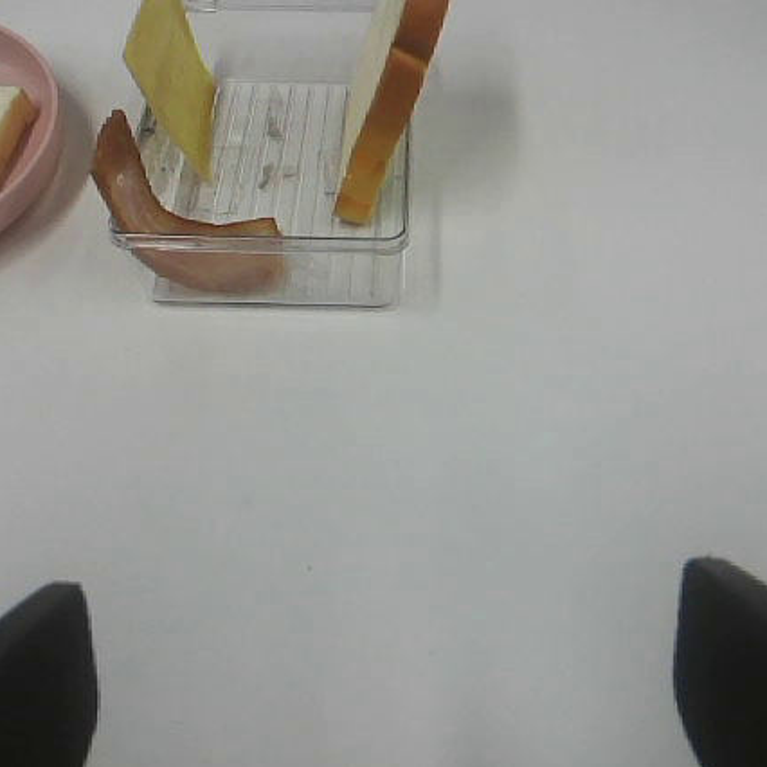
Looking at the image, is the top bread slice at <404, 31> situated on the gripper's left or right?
right
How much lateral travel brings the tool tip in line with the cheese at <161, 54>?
left by 0.097 m
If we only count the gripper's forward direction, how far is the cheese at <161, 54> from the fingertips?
about 0.385 m
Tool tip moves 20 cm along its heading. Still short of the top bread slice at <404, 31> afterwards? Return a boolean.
true
